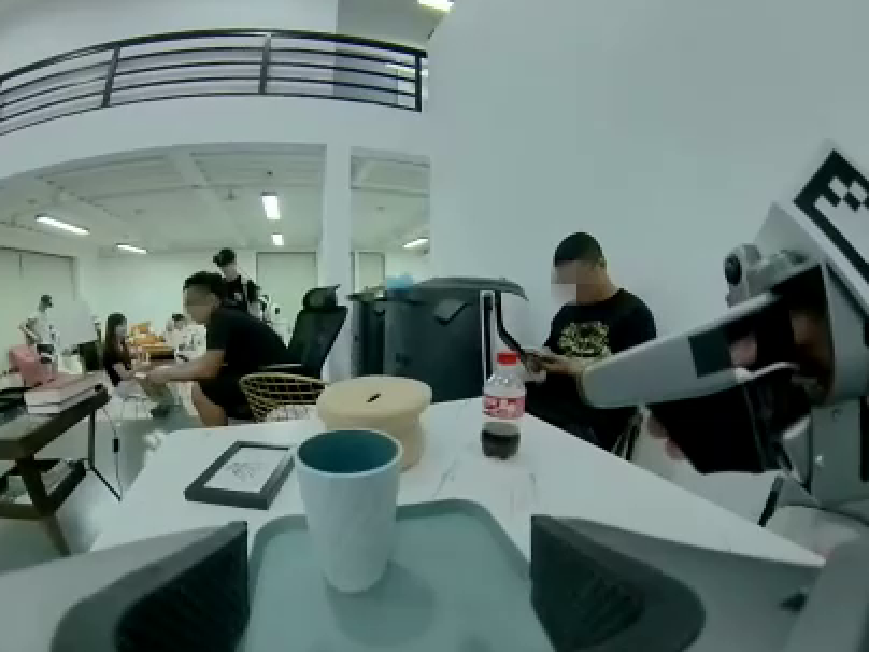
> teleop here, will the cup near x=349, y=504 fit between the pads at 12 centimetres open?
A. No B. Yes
B
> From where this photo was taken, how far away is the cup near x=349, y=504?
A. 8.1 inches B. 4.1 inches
A
